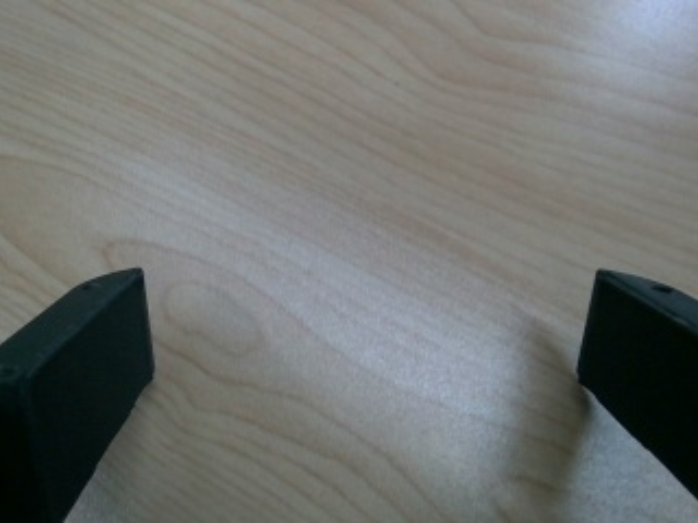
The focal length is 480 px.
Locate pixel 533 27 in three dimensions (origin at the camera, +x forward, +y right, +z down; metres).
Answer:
(0.152, 0.058, -0.074)

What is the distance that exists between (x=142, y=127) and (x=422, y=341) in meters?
0.09

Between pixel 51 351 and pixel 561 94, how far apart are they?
0.14 meters

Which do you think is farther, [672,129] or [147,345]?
[672,129]

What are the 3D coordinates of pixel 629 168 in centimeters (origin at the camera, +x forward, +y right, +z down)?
(12.8, 7.4, -2.4)

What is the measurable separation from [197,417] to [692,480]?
0.272ft

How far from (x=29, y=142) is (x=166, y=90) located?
40mm

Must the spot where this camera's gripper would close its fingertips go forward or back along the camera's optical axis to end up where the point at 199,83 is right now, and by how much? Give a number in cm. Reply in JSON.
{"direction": "forward", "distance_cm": 2.2}

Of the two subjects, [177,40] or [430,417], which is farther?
[177,40]

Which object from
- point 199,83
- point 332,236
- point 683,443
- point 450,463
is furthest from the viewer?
point 199,83

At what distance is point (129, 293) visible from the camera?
3.06 inches

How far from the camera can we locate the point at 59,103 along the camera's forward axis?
0.424 feet

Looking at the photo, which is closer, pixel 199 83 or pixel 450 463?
pixel 450 463

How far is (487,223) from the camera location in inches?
4.68

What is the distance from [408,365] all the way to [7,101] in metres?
0.13

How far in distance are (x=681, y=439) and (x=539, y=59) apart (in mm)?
115

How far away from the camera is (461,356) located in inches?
4.08

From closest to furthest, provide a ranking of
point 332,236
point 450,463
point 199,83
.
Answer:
point 450,463
point 332,236
point 199,83

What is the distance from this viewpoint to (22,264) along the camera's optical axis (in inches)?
4.23

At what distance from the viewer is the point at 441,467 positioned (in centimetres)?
9.4

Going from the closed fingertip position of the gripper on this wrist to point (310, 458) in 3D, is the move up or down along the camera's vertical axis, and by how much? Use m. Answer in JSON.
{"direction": "down", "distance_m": 0.032}

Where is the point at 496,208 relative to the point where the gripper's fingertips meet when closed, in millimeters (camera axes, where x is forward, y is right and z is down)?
(8, 34, -20)

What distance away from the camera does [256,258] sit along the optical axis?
0.11 meters

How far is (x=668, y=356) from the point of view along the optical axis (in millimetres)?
71

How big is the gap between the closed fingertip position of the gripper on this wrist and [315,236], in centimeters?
1.6

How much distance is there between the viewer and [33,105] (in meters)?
0.13

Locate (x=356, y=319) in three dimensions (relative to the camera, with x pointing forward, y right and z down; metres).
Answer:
(0.106, 0.002, 0.013)
